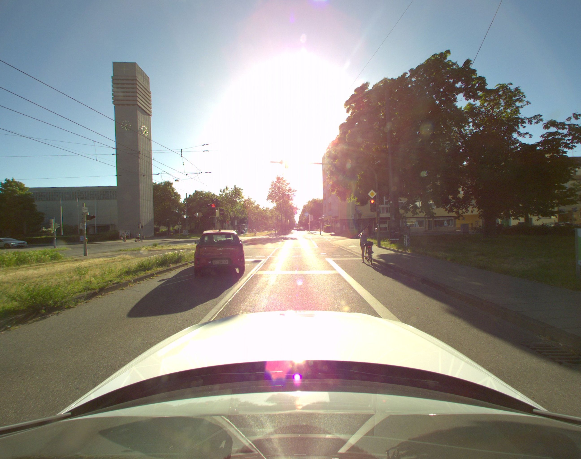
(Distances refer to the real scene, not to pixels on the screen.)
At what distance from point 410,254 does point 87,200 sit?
84.2m

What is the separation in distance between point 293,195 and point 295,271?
156ft

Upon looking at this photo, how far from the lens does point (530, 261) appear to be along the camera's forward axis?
715cm

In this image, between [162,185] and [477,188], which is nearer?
[477,188]

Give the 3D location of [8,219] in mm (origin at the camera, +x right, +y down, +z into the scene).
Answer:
(-67503, -2046, 51235)

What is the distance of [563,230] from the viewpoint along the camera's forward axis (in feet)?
56.8

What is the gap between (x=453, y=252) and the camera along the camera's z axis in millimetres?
10297

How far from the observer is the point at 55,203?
62.5 meters

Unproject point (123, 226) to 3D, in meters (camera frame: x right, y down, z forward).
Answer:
(-38.83, -0.27, 49.43)

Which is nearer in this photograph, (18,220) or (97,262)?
(97,262)

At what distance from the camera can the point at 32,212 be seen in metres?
55.1

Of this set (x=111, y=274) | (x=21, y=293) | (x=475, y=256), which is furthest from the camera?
(x=475, y=256)

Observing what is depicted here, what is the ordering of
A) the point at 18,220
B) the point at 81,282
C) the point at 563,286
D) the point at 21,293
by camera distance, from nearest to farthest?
the point at 21,293, the point at 563,286, the point at 81,282, the point at 18,220

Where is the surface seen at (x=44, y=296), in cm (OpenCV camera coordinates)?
(-476, 129, 415)

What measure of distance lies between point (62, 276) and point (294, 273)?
780 centimetres

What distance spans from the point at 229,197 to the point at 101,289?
46.5 metres

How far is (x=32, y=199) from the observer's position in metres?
55.0

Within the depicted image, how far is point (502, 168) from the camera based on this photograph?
757 inches

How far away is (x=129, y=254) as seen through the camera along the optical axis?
1437 centimetres

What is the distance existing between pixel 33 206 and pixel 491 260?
8737 centimetres

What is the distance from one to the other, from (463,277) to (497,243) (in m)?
11.9

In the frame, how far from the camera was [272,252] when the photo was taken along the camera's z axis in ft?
44.7

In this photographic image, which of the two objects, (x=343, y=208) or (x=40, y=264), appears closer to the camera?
(x=40, y=264)
